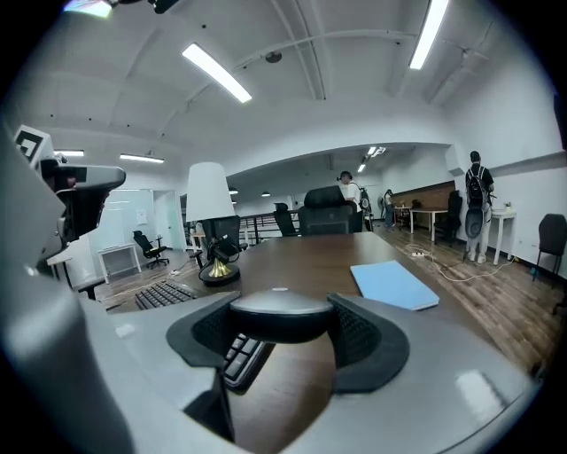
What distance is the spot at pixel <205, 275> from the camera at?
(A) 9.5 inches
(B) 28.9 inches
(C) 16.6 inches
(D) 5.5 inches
C
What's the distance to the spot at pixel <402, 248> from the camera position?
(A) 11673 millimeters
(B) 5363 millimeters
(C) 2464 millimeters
C
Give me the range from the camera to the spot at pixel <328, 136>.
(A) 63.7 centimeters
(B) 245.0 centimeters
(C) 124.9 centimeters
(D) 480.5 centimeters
B
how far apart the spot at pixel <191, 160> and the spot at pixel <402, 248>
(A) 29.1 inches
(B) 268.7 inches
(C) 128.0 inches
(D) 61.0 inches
B
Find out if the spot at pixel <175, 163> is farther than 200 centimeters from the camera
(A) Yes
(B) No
A
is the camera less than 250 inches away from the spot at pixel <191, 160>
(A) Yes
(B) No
A
